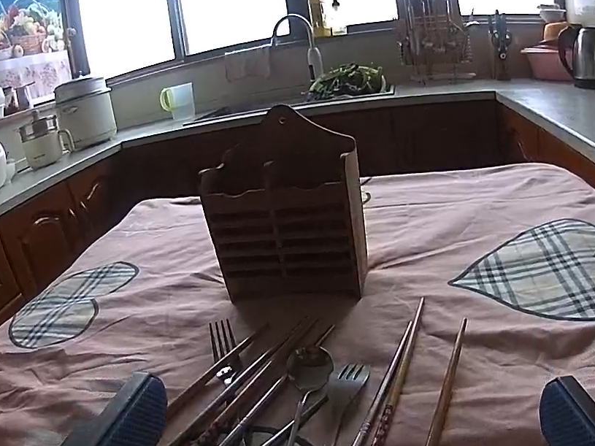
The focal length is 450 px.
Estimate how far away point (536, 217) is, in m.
0.54
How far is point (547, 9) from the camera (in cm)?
175.6
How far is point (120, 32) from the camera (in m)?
2.11
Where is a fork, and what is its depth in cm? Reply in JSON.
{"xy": [220, 336], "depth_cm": 39.4}
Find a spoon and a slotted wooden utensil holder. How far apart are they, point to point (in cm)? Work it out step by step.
Spoon: pixel (308, 366), depth ≈ 32.0 cm
Slotted wooden utensil holder: pixel (287, 213), depth ≈ 41.2 cm
Offset in the image plane ≈ 12.1 cm
Depth offset = 41.2 - 32.0 = 9.2 cm
Distance = √(offset in the image plane² + depth offset²) = √(12.1² + 9.2²) = 15.2 cm
